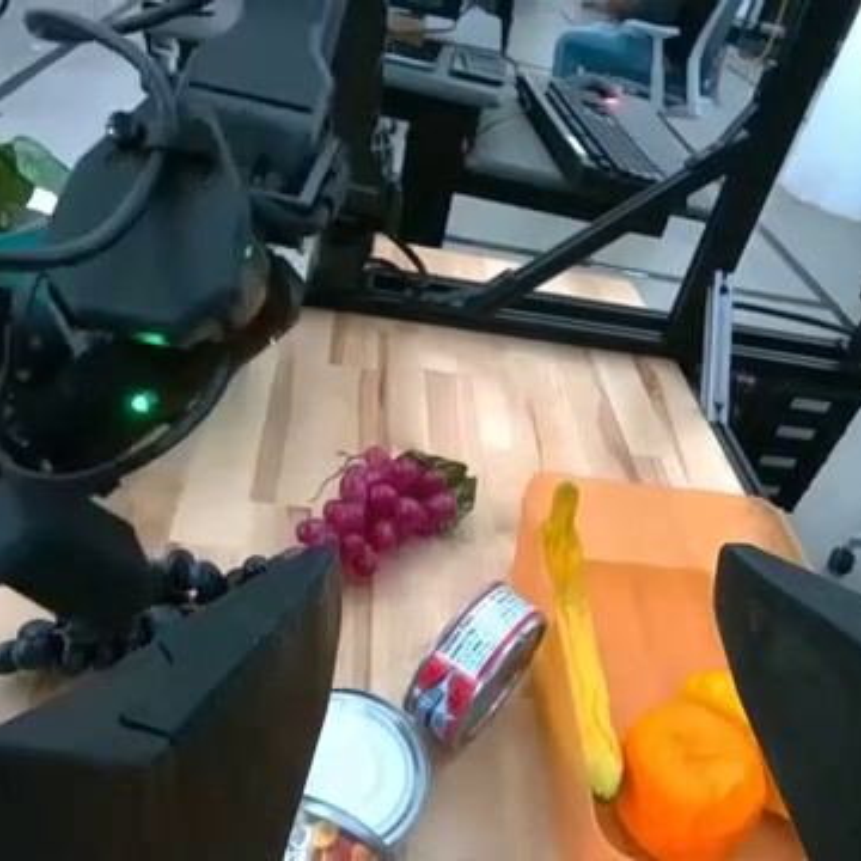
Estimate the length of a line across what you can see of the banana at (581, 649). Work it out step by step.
True size ≈ 17.9 cm
Edges: (555, 493), (607, 799)
Size in pixels = √((607 − 555)² + (799 − 493)²) = 310 px
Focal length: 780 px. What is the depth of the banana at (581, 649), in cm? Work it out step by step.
Distance = focal length × true size ÷ size in pixels = 780 × 17.9 ÷ 310 = 45.0 cm
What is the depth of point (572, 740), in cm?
40.6
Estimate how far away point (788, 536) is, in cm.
51.8
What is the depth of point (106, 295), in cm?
24.6
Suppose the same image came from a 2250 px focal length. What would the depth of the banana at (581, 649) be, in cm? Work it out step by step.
Distance = focal length × true size ÷ size in pixels = 2250 × 17.9 ÷ 310 = 129.9 cm
